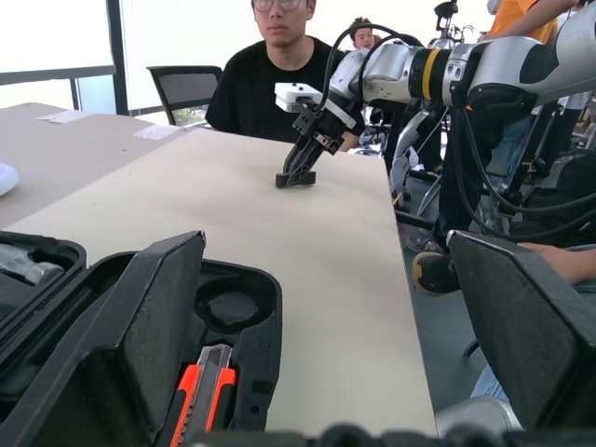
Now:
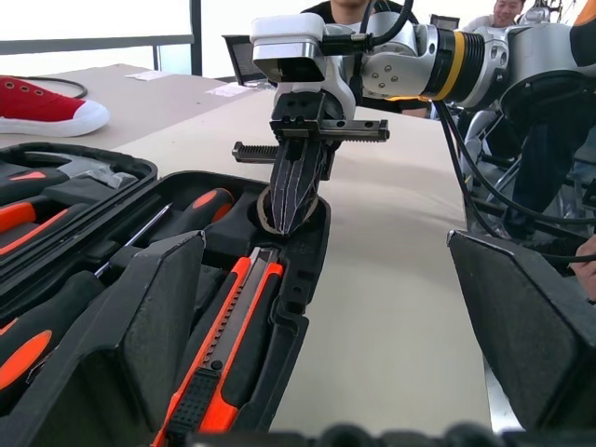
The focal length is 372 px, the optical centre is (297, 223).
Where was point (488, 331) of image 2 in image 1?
on the gripper
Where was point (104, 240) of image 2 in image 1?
[22, 365]
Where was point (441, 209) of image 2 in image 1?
[384, 264]
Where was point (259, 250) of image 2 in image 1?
[208, 349]
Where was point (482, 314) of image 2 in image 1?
on the gripper
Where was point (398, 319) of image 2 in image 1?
[357, 410]
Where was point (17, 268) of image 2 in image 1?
out of view
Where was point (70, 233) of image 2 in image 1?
out of view
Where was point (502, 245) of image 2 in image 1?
on the gripper
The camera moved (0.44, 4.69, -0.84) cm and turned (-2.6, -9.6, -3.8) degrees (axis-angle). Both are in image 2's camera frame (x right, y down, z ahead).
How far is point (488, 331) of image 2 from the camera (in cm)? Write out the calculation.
In image 1: it moves with the camera, so can't triangulate
Depth ≈ 8.3 cm
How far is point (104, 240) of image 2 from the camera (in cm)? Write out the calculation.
In image 1: (22, 365)
Lens distortion: small
Corrected for the turn = (22, 365) rotated by (2.6, 9.6, 3.8) degrees = (104, 319)
Parallax in y = 319 - 240 = 79 px
Pixels from centre = 319 - 223 = 96 px
Depth = (focal length · move down - pixels from centre · move ahead) / parallax = (372 · 4.69 - 96 · (-0.84)) / 79 = (1744.68 - (-80.64)) / 79 = 1825.32 / 79 = 23.1 cm
